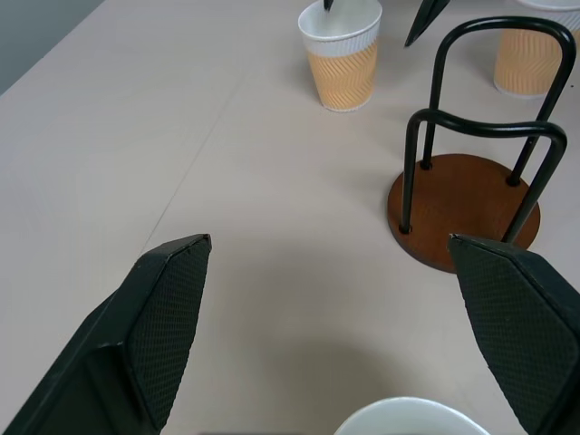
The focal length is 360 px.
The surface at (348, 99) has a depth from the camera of 0.35 m.
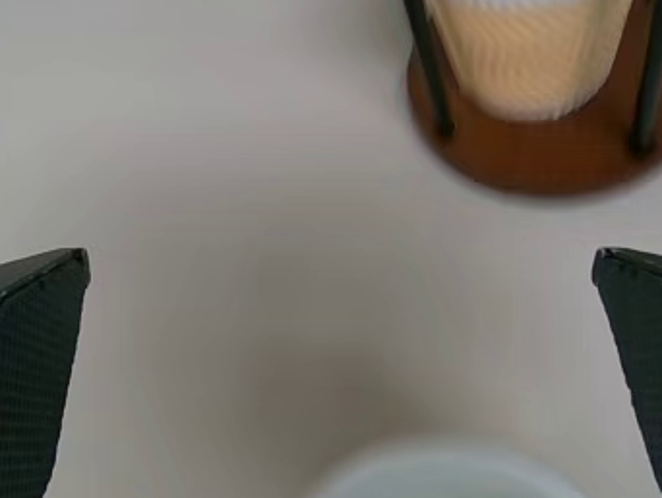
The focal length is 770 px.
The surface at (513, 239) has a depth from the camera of 0.27 m.
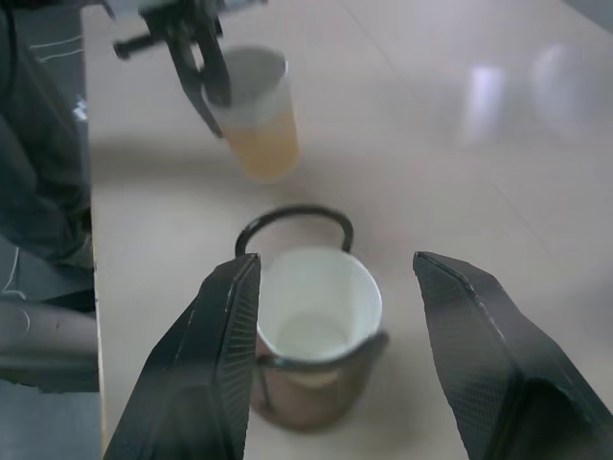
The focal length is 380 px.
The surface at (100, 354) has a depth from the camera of 0.29 m.
